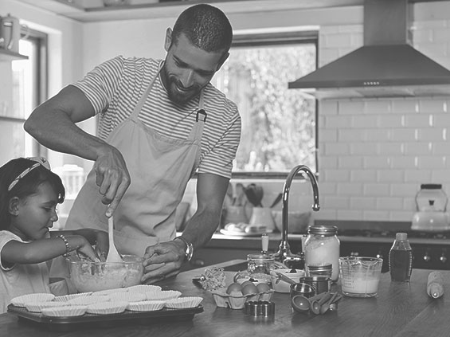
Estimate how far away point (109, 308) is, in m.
1.812
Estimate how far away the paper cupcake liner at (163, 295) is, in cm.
197.5
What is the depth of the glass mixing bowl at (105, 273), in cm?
217.6
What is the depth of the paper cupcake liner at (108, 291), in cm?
204.3
